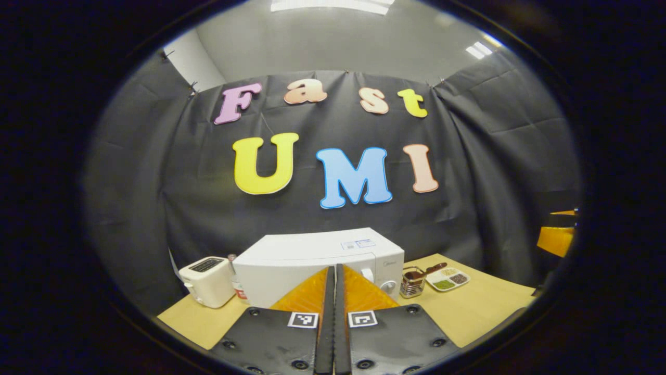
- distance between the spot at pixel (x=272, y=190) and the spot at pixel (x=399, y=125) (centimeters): 82.0
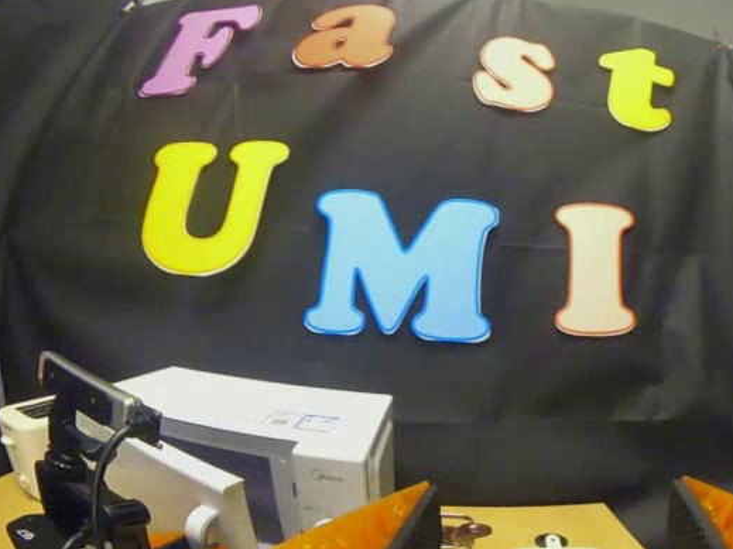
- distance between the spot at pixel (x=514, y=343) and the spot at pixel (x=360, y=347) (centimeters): 28.9
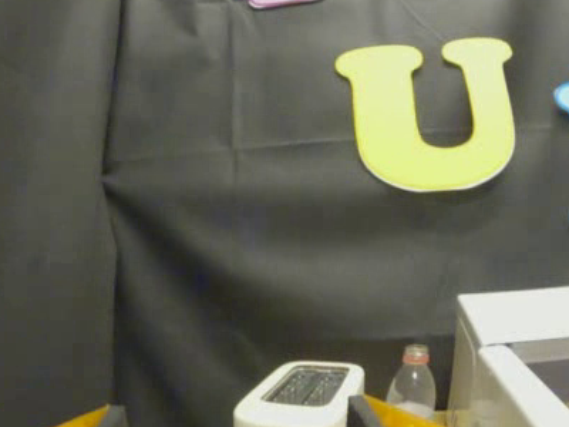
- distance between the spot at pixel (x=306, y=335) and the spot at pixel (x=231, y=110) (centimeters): 52.7
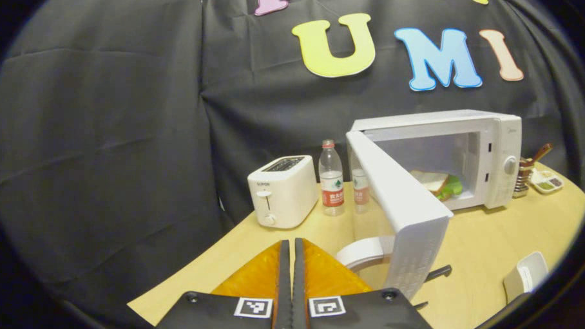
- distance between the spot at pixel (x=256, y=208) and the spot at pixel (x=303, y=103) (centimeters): 51.1
